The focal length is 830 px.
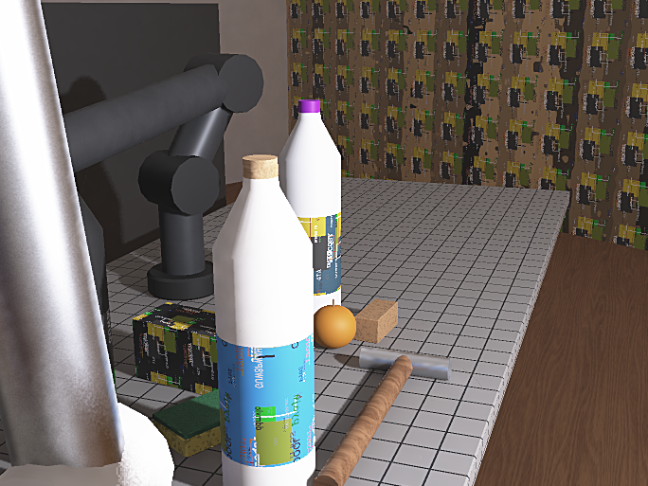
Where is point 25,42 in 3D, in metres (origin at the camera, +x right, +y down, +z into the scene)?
(-0.153, -0.103, 0.421)

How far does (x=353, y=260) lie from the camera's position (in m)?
1.482

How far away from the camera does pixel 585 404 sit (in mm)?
2248

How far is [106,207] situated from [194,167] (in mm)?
636

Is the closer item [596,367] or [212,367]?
[212,367]

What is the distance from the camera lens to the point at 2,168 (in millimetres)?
422

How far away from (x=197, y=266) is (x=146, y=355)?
321 millimetres

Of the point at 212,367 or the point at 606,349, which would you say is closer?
the point at 212,367

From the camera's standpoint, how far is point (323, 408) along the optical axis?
0.930 m

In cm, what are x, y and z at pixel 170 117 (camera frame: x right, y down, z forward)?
(-20.9, -17.1, 111.7)

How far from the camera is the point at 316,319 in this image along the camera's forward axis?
107.7cm

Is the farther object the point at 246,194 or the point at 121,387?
the point at 121,387

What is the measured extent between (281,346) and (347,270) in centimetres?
72.0

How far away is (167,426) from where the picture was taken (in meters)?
0.842

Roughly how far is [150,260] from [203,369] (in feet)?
1.889

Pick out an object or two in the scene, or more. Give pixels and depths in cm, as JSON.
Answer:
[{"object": "bottle", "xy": [315, 197], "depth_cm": 113.9}, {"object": "box", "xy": [376, 320], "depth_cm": 110.2}, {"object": "hammer", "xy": [375, 409], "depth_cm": 87.6}]

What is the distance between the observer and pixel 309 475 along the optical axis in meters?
0.765

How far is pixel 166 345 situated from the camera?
3.189 feet
